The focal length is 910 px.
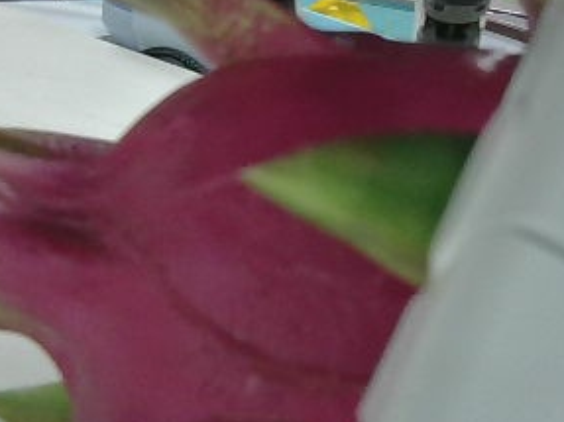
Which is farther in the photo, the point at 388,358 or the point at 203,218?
the point at 203,218

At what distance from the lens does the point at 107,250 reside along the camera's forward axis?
113 millimetres

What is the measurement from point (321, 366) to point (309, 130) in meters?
0.03

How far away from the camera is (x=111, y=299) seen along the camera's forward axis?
0.373 feet

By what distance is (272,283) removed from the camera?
10.3 centimetres

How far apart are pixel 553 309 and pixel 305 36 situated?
0.06 metres

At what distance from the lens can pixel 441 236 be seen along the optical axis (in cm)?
7.4

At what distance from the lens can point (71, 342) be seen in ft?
0.39

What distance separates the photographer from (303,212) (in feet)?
0.32

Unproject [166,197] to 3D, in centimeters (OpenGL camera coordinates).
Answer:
(-1.3, 0.2, -10.7)

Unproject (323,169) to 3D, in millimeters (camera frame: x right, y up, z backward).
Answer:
(4, 4, -95)

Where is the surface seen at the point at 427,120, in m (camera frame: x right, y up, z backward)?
(0.015, 0.010, -0.094)

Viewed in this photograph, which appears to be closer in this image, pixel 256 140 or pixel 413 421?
pixel 413 421

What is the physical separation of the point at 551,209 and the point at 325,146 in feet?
0.12

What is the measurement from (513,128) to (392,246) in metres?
0.03

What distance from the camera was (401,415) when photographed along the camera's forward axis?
6.6cm

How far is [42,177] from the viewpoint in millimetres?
119

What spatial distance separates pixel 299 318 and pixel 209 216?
1.5 cm

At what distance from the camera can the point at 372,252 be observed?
9.5 cm
